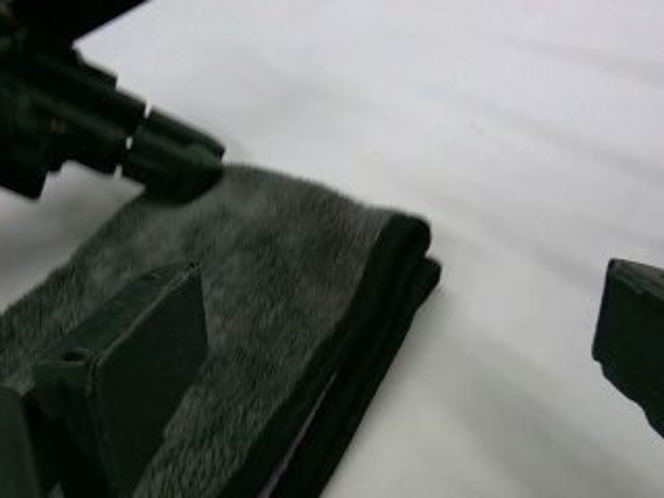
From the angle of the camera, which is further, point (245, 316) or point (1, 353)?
point (1, 353)

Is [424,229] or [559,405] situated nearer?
[559,405]

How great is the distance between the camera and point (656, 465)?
120mm

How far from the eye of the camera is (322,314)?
155mm

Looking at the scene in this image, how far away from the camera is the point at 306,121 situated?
0.261 m

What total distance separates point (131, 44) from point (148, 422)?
0.404 m

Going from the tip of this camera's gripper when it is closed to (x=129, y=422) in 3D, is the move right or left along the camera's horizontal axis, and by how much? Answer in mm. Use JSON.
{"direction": "left", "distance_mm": 45}

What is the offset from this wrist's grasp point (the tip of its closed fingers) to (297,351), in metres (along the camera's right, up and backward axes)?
(-0.026, -0.027, -0.037)

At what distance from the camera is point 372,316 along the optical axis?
151 mm

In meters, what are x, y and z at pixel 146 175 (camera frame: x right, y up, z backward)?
(-0.084, 0.034, -0.210)

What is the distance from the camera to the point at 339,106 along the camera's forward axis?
0.859 ft

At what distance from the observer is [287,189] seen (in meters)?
0.195

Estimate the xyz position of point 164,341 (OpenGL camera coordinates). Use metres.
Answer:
(-0.028, -0.016, -0.079)

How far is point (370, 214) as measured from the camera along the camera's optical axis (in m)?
0.170

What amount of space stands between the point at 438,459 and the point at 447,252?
0.260ft

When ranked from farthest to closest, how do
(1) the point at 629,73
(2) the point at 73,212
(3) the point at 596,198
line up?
(2) the point at 73,212 → (1) the point at 629,73 → (3) the point at 596,198

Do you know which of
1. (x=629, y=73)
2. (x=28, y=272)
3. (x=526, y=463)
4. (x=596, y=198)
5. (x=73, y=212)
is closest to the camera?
(x=526, y=463)

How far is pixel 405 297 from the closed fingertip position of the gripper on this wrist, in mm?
50

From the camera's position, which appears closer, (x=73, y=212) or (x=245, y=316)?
(x=245, y=316)

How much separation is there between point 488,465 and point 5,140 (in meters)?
0.204

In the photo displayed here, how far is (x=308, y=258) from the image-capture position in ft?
0.558

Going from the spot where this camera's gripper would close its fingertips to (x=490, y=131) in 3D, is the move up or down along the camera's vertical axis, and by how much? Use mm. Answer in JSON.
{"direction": "up", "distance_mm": 64}

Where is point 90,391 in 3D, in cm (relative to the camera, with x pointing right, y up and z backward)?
(-3.1, -1.9, -6.0)

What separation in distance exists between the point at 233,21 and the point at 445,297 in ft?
1.020

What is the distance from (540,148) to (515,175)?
2.1cm

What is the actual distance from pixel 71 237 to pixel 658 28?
33.7 cm

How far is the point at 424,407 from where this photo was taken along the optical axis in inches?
5.79
